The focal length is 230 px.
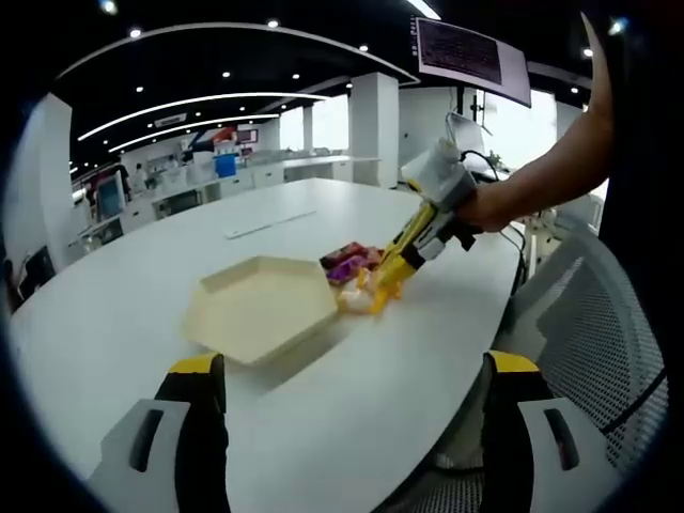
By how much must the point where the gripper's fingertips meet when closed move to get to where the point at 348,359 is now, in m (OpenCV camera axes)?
(0.000, 0.056, 0.102)

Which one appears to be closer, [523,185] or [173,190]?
[523,185]

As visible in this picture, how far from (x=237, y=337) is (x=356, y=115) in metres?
4.884

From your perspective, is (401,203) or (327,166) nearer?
(401,203)

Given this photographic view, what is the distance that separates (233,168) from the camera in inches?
83.97

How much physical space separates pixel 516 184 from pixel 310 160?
3.444 metres

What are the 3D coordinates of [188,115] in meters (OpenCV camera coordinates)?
(-4.460, -3.950, 3.999)

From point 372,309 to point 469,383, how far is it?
6.21 inches

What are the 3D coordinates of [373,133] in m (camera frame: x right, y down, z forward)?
(0.429, -2.482, 3.908)

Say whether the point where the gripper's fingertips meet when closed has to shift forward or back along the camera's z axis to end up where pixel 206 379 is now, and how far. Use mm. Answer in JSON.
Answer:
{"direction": "back", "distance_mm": 54}

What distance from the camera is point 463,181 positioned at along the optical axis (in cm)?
24.0

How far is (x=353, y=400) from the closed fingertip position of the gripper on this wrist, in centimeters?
9.9

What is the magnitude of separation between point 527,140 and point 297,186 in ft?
13.894

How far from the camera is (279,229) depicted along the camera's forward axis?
571 mm

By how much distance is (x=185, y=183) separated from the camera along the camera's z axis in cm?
177.6

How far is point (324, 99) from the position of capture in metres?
4.870

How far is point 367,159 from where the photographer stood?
11.684 ft

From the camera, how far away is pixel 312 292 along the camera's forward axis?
0.323 meters

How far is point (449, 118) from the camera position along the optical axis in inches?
30.31

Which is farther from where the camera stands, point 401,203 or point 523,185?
point 401,203

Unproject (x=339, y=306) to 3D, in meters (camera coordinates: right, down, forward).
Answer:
(-0.017, 0.063, 0.304)

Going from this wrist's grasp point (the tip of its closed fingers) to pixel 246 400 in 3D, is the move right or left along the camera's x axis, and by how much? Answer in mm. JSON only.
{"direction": "left", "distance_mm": 100}

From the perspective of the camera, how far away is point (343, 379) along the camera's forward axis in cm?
20.3

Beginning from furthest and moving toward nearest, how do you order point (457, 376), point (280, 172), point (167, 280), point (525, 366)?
point (280, 172) → point (167, 280) → point (457, 376) → point (525, 366)

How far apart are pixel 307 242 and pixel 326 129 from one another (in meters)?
5.763

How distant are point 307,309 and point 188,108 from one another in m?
6.625

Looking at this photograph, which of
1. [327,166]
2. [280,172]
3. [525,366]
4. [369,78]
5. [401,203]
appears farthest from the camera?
[369,78]
